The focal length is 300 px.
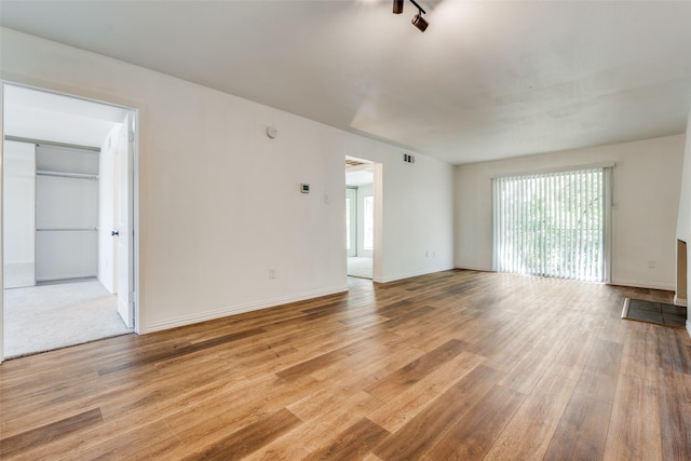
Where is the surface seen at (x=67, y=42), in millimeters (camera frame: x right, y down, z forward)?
(-2255, -1524, 2404)

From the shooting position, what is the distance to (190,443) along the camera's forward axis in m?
1.42

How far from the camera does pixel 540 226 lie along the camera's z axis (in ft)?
19.7

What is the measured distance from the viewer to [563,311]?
3617 mm

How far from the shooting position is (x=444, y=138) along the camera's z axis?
5039 mm

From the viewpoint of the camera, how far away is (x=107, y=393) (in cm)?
184

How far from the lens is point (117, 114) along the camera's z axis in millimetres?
2990

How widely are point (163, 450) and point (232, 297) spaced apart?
2.11 meters

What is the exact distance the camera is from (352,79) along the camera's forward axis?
2975 mm

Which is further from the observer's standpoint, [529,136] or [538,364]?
[529,136]

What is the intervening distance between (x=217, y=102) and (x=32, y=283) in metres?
4.63

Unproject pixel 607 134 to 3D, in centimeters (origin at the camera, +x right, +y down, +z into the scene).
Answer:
(416, -153, 471)

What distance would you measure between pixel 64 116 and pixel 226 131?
8.44ft

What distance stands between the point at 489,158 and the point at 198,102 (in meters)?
5.71

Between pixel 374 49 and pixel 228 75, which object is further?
pixel 228 75

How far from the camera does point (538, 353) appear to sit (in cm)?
243

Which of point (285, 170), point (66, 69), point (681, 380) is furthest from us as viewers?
point (285, 170)

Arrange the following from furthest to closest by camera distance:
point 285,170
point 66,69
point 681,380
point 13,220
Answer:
point 13,220
point 285,170
point 66,69
point 681,380

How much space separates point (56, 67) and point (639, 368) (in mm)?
5058

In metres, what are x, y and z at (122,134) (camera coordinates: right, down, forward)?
(-2.39, -1.03, 3.18)

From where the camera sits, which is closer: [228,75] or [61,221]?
[228,75]

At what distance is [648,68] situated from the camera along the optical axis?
2.73 meters

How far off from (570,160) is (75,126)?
8.45m
